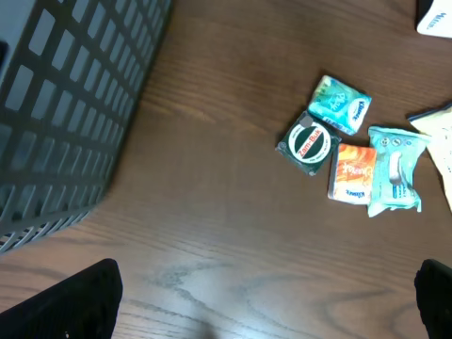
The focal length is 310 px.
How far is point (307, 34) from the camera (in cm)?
44.1
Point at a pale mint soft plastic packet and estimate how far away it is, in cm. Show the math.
Location: (398, 144)
Edges: (398, 208), (399, 129)
Size in pixels = sqrt((399 - 398)^2 + (208 - 129)^2) = 79 px
True size ≈ 10.6 cm
Depth = focal length * true size / size in pixels = 310 * 10.6 / 79 = 41.6 cm
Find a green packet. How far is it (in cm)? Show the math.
Location: (311, 141)
Edges: (290, 130), (328, 159)
Size in pixels = sqrt((328 - 290)^2 + (159 - 130)^2) = 48 px
True size ≈ 6.3 cm
Depth = focal length * true size / size in pixels = 310 * 6.3 / 48 = 40.7 cm
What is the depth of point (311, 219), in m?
0.421
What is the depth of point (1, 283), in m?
0.384
